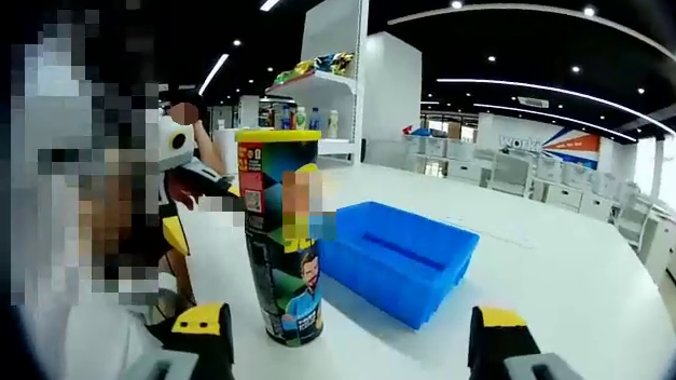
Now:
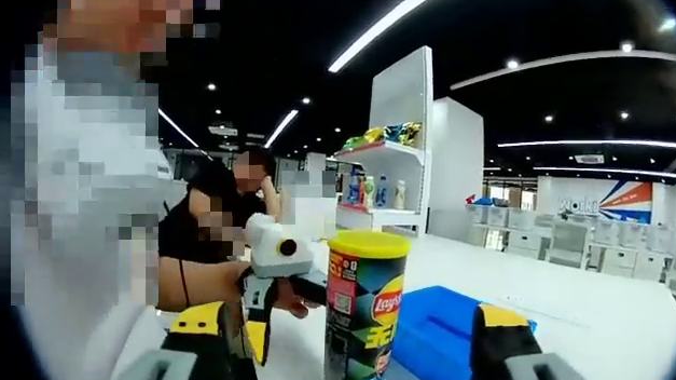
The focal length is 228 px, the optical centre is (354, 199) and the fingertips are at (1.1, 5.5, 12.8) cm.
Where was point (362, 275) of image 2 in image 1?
[267, 164]
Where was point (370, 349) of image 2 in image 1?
[291, 253]
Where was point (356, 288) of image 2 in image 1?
[263, 180]
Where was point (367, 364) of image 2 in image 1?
[292, 274]
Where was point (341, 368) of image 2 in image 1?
[267, 283]
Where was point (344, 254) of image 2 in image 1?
[247, 142]
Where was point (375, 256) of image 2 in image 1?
[279, 139]
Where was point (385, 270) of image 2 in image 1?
[292, 156]
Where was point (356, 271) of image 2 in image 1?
[260, 160]
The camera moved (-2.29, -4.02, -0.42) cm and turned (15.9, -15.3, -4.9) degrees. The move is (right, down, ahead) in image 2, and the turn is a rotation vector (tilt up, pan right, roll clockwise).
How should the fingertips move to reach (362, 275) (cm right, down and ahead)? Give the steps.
In image 1: (267, 164)
Lens distortion: too large to triangulate
Estimated depth ≈ 15.7 cm
Right of the camera ≈ 0.6 cm
Down from the camera ≈ 5.5 cm
Offset = (right, down, depth) − fingertips = (0.6, 5.5, 15.7) − (1.1, 5.5, 12.8) = (-0.5, 0.0, 2.9) cm
If I closed now, would that point be between the fingertips? no
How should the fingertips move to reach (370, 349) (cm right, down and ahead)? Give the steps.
In image 1: (291, 253)
Lens distortion: too large to triangulate
Estimated depth ≈ 15.8 cm
Right of the camera ≈ 1.3 cm
Down from the camera ≈ 12.3 cm
Offset = (right, down, depth) − fingertips = (1.3, 12.3, 15.8) − (1.1, 5.5, 12.8) = (0.2, 6.8, 3.0) cm
If I closed now, would that point be between the fingertips? no
